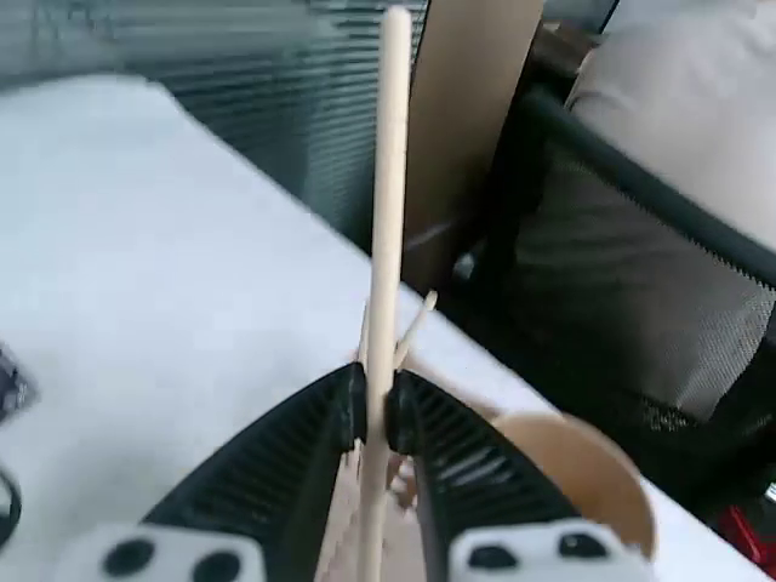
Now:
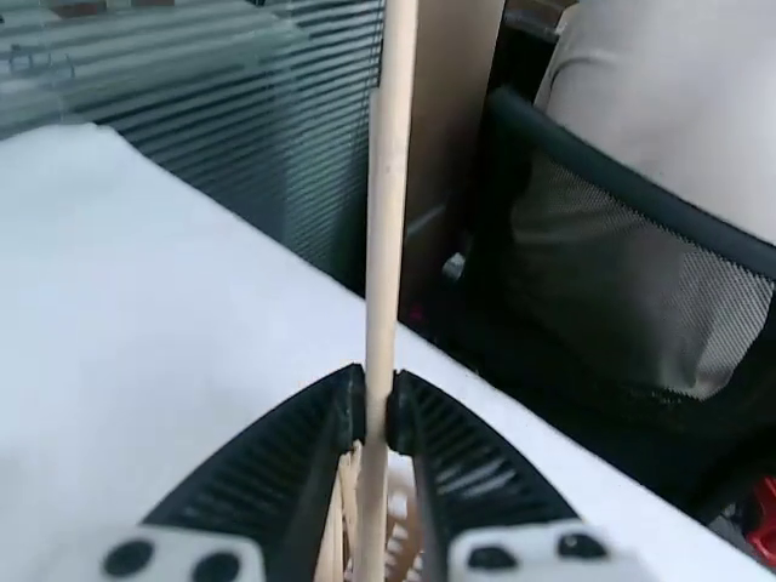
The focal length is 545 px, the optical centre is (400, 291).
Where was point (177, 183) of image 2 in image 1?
[220, 147]
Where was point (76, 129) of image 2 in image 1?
[124, 84]
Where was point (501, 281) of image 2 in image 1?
[507, 284]
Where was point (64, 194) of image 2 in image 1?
[109, 139]
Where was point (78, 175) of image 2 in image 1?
[123, 124]
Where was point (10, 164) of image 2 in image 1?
[59, 105]
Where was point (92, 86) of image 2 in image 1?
[142, 49]
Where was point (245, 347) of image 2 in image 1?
[269, 298]
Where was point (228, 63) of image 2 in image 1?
[270, 50]
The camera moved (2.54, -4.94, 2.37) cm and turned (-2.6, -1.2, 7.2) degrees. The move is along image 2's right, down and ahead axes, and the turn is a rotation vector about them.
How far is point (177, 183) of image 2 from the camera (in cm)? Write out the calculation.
Match in image 1: (220, 147)
Lens distortion: small
With the camera's turn undone = (220, 147) rotated by (2.6, 1.2, -7.2) degrees = (212, 145)
Parallax in y = 145 - 183 = -38 px
Pixels from centre = 145 - 291 = -146 px
Depth = (focal length · move down - pixels from centre · move ahead) / parallax = (545 · (-4.94) - (-146) · 2.37) / (-38) = (-2692.3 - (-346.02)) / (-38) = -2346.28 / (-38) = 61.7 cm
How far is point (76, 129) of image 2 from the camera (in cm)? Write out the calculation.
Match in image 1: (124, 84)
Lens distortion: small
With the camera's turn undone = (124, 84) rotated by (2.6, 1.2, -7.2) degrees = (108, 94)
Parallax in y = 94 - 129 = -35 px
Pixels from centre = 94 - 291 = -197 px
Depth = (focal length · move down - pixels from centre · move ahead) / parallax = (545 · (-4.94) - (-197) · 2.37) / (-35) = (-2692.3 - (-466.89)) / (-35) = -2225.41 / (-35) = 63.6 cm
